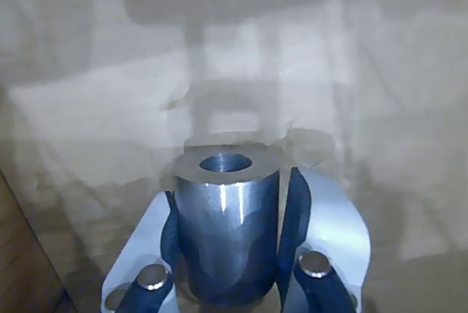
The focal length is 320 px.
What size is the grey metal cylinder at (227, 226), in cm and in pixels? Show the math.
Physical size ≈ 5.7 cm
Edges: (227, 147), (227, 304)
Size in pixels = 304 - 147 = 157 px
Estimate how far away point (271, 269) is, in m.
0.11
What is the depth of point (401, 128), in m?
0.13
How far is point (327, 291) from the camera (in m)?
0.08
